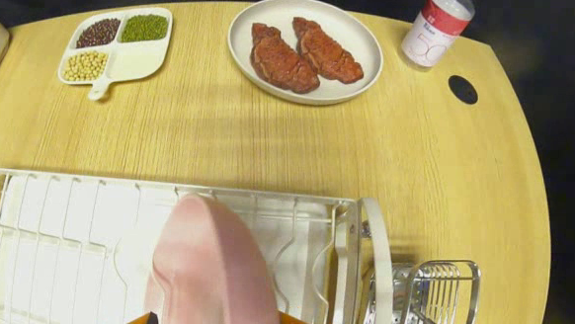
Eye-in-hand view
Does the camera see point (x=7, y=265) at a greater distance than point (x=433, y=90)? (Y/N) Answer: N
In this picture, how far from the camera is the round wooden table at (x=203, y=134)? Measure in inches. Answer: 13.0
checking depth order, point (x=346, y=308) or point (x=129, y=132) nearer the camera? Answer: point (x=346, y=308)
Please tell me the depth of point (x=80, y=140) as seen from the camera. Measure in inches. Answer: 12.0
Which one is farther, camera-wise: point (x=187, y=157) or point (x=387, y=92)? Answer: point (x=387, y=92)
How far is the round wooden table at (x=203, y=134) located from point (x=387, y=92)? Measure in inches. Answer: 9.3
